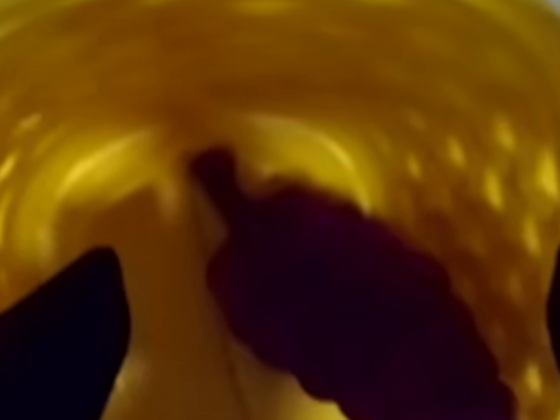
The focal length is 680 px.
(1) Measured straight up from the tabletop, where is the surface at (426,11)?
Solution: 7.8 cm
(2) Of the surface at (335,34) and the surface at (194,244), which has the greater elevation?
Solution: The surface at (335,34)
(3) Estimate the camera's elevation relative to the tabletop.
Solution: 23.2 cm
